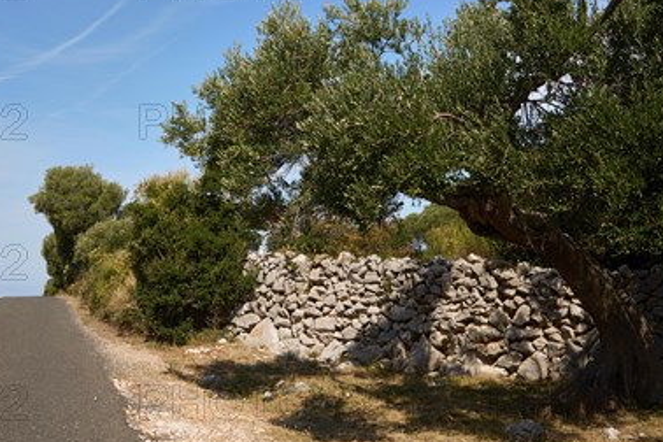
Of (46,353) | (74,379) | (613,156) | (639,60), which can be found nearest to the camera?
(613,156)

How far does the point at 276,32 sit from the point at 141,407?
5.69 meters

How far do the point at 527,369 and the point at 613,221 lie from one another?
5.80 m

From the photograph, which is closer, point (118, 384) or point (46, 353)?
point (118, 384)

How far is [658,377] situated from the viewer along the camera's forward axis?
35.9 feet

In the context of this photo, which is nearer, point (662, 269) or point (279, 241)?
point (662, 269)

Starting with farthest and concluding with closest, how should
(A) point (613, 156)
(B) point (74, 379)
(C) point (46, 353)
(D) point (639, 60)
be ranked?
(C) point (46, 353), (B) point (74, 379), (D) point (639, 60), (A) point (613, 156)

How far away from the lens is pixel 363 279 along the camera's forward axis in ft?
52.0

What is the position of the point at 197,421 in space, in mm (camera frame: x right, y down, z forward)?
(-1648, 2451, 9495)

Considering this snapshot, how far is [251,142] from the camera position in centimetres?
1109

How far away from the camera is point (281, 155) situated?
1113cm

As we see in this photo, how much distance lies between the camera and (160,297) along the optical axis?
644 inches

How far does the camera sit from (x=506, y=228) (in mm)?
9702

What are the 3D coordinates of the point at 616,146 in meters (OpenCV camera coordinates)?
(2.79, -0.73, 7.52)

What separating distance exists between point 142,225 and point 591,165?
11515mm

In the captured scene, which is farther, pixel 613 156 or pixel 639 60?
pixel 639 60

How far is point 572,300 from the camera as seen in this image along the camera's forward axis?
13374mm

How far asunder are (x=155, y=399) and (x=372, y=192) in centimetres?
472

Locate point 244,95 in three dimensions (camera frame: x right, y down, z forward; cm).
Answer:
(-127, -183, 1102)

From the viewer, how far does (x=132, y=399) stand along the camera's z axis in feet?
34.6

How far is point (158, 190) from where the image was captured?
18273mm

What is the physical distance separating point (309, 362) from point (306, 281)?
195 centimetres

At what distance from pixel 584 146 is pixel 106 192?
41.7 meters
